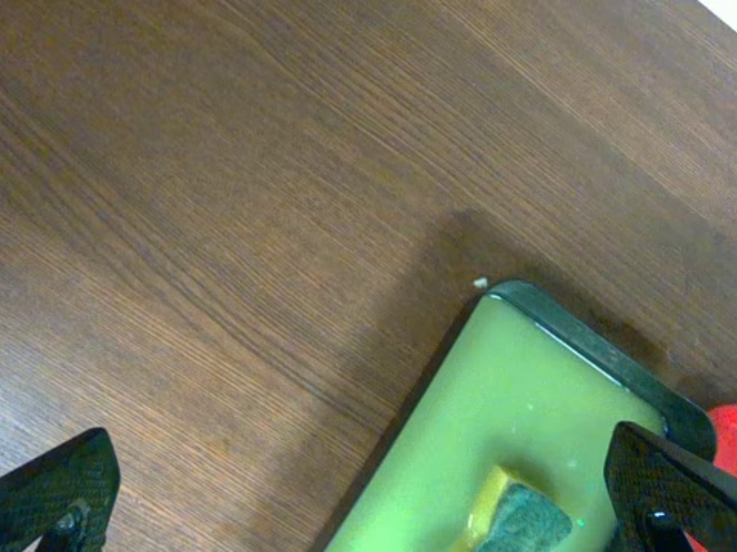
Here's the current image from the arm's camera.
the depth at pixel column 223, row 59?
approximately 32.4 centimeters
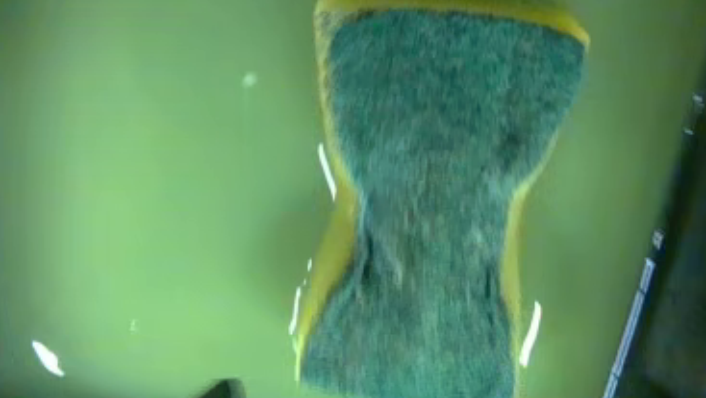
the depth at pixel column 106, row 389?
approximately 18.5 centimeters
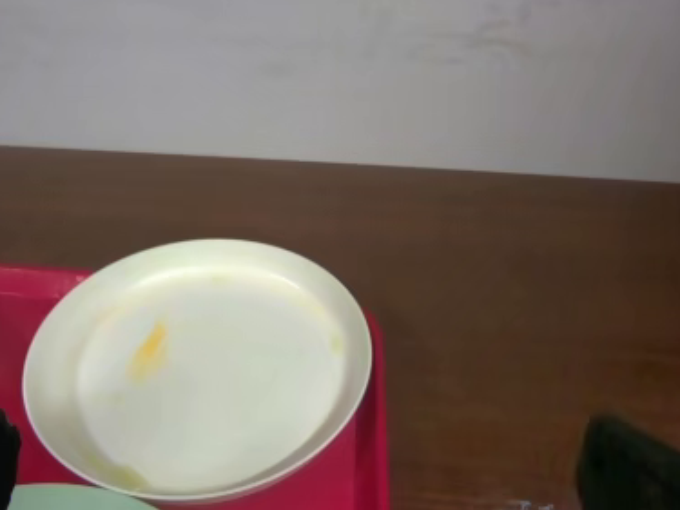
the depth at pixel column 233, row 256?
approximately 39.5 centimeters
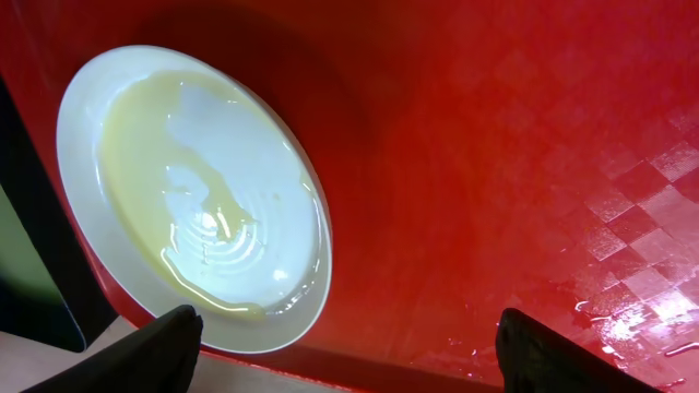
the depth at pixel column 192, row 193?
approximately 21.4 centimeters
